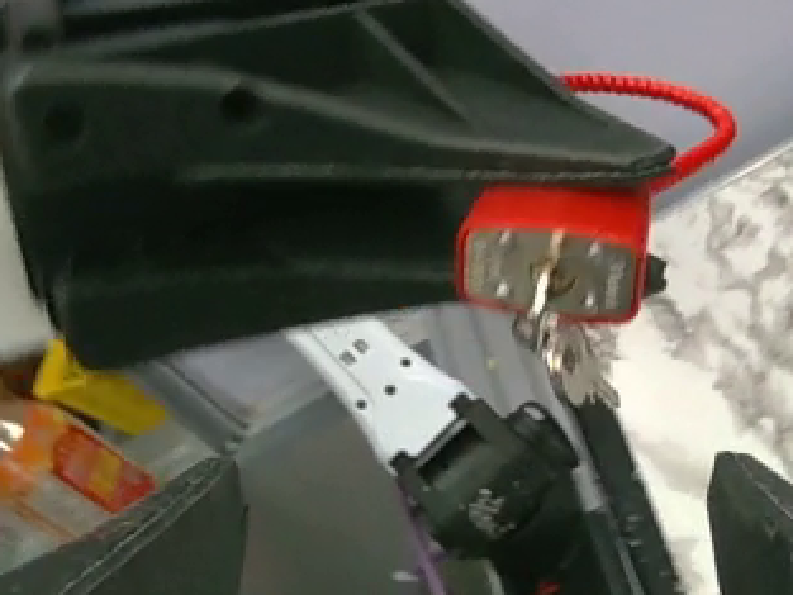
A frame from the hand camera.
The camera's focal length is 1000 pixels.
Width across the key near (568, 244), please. approx. 3.3 centimeters
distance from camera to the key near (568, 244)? approx. 17.3 centimeters
